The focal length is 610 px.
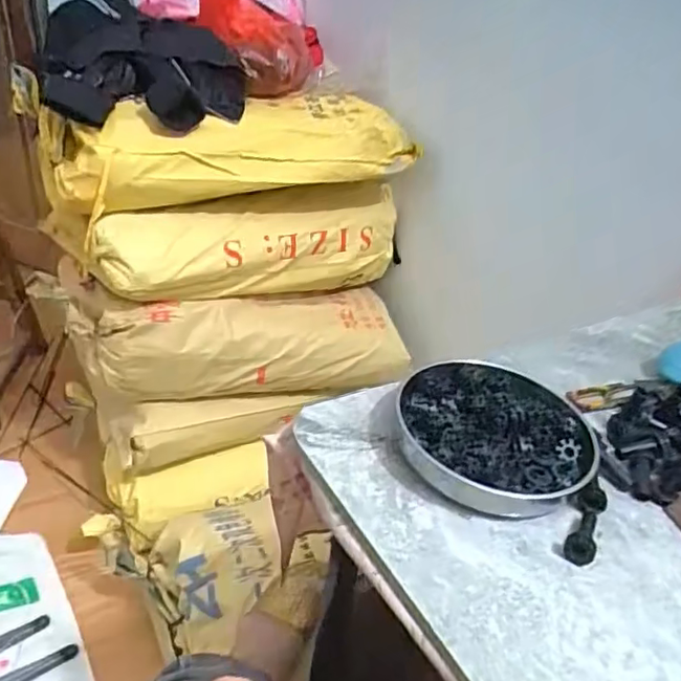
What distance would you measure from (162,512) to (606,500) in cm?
97.7

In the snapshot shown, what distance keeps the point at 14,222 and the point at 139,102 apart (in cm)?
162.2

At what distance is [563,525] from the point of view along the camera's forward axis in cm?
39.5

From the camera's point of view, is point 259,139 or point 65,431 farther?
point 65,431

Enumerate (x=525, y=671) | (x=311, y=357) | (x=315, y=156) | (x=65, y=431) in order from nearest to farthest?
(x=525, y=671) < (x=315, y=156) < (x=311, y=357) < (x=65, y=431)

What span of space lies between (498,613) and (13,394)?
1.651m

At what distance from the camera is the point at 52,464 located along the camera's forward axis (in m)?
1.402

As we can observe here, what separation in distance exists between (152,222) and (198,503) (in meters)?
0.558

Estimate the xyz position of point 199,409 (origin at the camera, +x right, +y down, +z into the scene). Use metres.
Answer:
(-0.272, 0.133, 1.185)

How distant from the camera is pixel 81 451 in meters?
1.404

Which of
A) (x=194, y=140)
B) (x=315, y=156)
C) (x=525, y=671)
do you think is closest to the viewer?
(x=525, y=671)

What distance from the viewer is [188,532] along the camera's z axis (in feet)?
3.362

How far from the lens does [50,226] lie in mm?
1223

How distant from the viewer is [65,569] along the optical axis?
1.200 m

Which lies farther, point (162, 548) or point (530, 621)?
point (162, 548)

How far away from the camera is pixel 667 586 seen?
1.210 feet

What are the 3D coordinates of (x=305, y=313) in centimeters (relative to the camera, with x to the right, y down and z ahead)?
(-7.2, -5.5, 125.6)

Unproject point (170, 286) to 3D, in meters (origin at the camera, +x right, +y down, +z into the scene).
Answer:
(-0.284, -0.090, 1.022)

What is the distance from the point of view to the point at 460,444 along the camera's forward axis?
1.365ft

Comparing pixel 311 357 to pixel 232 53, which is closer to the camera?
pixel 232 53

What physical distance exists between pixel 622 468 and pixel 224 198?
866 millimetres

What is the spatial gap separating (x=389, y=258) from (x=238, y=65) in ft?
1.638

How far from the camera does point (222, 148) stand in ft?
3.312
